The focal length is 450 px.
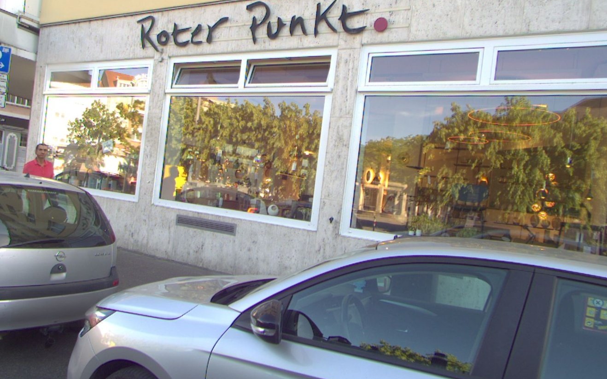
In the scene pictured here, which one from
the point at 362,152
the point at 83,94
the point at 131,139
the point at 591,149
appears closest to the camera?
the point at 362,152

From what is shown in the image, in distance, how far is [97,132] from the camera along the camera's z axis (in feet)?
36.1

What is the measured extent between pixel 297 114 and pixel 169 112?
17.1 ft

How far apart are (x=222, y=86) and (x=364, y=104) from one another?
2528 mm

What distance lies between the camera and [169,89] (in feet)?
26.3

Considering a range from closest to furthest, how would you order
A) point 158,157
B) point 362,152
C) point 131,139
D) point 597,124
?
point 362,152 < point 158,157 < point 597,124 < point 131,139

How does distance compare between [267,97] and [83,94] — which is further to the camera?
[83,94]

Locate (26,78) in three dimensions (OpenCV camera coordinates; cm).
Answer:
(-752, -289, 1170)

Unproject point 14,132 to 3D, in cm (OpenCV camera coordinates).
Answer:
(-1624, -310, 2421)

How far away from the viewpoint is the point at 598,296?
168cm

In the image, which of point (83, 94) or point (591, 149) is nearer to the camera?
point (83, 94)

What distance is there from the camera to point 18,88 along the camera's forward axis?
1355 centimetres

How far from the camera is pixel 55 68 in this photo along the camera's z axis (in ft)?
31.2

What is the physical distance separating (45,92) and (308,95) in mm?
6439

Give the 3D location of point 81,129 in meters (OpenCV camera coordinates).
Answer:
(-5.38, -1.41, 10.60)

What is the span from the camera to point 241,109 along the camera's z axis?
49.7 feet

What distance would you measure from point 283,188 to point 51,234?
8966mm

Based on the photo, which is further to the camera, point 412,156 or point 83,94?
point 412,156

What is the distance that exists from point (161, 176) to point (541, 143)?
10455 millimetres

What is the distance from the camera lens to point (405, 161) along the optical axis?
1163 cm

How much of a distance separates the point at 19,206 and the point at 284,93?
4376 mm

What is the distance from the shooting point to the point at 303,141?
13.2 meters

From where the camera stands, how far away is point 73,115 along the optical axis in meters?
10.4
